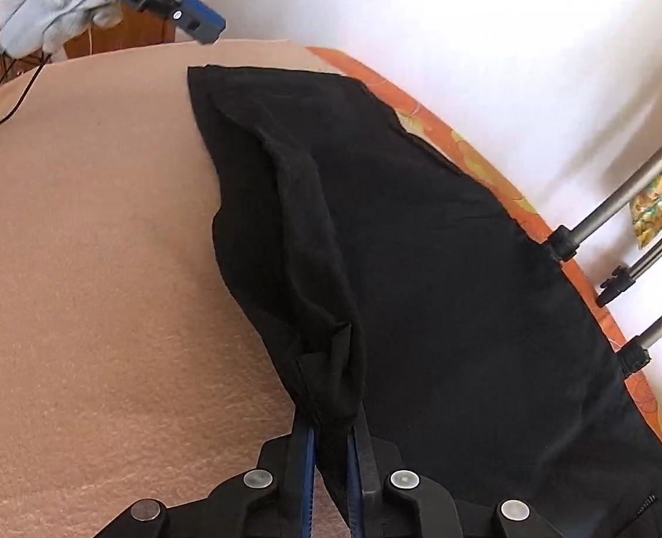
Estimate the camera's range to the point at 25,296. (Unit: mm) Just the number.
Answer: 154
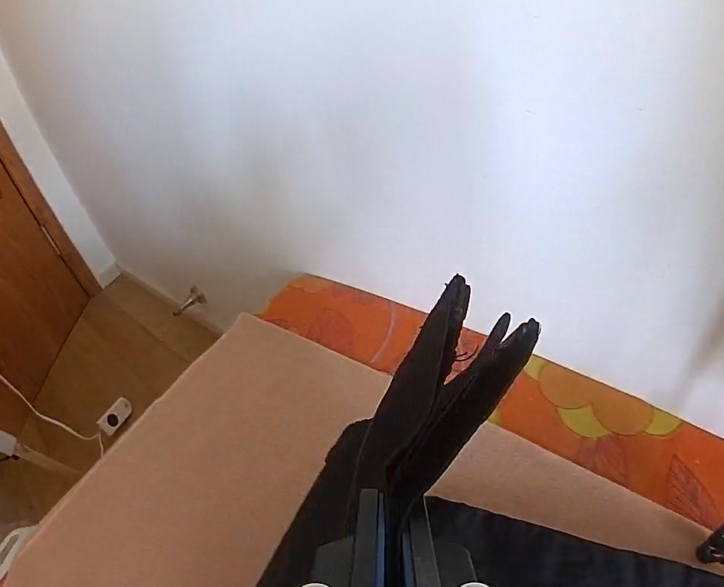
Estimate the camera's range to the point at 75,176. (Unit: mm) Just the number.
Answer: 1206
